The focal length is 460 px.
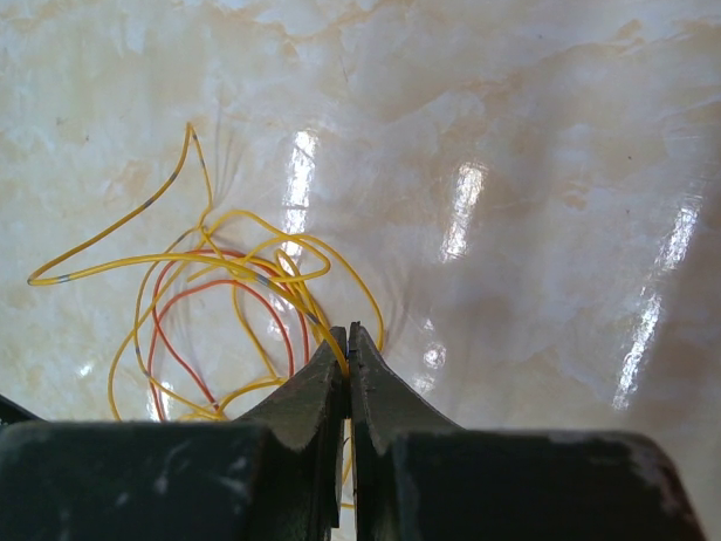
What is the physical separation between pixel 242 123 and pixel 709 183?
0.177 m

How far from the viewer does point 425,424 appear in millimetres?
75

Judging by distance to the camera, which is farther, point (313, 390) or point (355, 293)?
point (355, 293)

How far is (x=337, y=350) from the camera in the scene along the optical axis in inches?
4.57

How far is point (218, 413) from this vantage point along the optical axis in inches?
9.40

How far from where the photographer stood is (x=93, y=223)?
0.829ft

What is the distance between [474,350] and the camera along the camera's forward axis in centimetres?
18.0

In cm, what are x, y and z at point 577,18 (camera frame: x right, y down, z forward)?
(7.0, -8.2, 14.7)

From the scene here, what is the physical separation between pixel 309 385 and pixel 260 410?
0.014 m

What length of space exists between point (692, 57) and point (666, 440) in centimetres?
12.5

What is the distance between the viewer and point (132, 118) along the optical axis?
0.749ft

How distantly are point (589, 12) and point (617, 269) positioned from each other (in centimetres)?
8.4

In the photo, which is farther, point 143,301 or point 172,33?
point 143,301

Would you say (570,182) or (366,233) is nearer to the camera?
(570,182)

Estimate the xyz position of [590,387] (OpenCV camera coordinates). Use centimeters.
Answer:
(8.3, 4.2, 16.5)

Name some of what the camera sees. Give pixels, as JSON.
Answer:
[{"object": "yellow cable", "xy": [237, 262]}]

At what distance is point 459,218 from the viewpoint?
173 mm

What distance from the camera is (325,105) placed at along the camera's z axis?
0.187m
